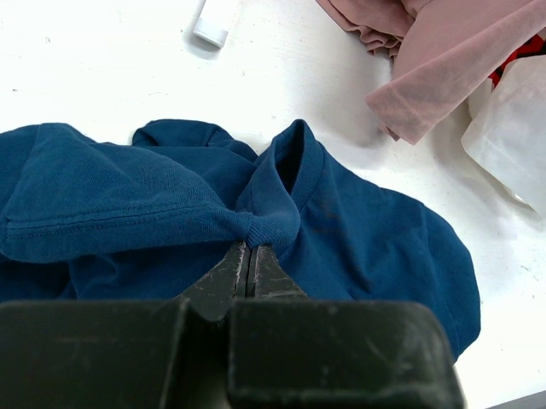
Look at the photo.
Need to know if the surface at x=374, y=59 is further from the camera than the surface at x=163, y=135. (Y/N)
Y
Looking at this photo, is the surface at x=497, y=23 or the surface at x=158, y=69 farther from where the picture was taken?
The surface at x=158, y=69
Of the surface at x=113, y=284 and the surface at x=479, y=280, which lies nearer to the camera?
The surface at x=113, y=284
How far are the surface at x=163, y=135 and the surface at x=497, y=23 from each other?
About 0.251 meters
Find the distance between the surface at x=450, y=333 and the surface at x=158, y=69.
About 0.320 meters
Find the depth of the surface at x=450, y=333.
About 0.240 meters
Estimate the real-world distance between the surface at x=113, y=284 and the surface at x=479, y=280.
About 0.394 meters
